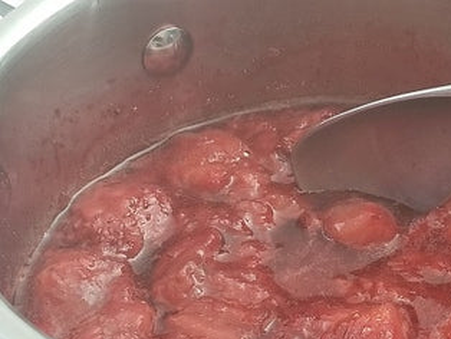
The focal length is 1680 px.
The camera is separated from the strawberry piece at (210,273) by 18.5 in.
